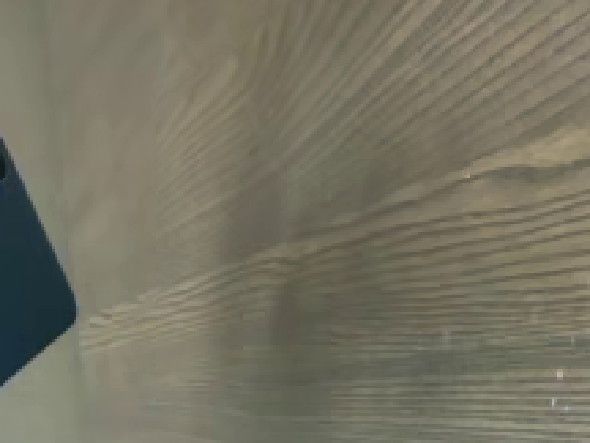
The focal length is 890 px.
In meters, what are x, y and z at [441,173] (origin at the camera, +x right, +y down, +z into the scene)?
(0.062, -0.019, 0.374)

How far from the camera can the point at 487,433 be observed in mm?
352

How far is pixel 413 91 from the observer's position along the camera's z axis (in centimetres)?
39.1

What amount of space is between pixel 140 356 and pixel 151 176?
16.3cm

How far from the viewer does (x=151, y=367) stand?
2.415 feet

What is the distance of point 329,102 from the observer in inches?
17.92

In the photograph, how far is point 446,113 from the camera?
1.211 feet

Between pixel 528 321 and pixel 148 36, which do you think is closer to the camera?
pixel 528 321

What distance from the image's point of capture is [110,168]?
81.5cm

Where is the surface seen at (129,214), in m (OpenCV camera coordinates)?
(-0.141, -0.004, 0.770)

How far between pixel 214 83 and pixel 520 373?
12.94 inches

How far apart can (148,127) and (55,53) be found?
1.075 ft

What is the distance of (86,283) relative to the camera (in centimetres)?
92.0

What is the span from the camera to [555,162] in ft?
1.031

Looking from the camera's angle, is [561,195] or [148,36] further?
[148,36]

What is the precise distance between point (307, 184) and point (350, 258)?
0.186 feet

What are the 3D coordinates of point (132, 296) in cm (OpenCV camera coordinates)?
(-14.0, 6.6, 77.4)

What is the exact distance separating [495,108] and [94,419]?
701 millimetres

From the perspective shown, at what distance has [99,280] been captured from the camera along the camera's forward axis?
875mm

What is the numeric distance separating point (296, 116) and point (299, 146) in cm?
1.7
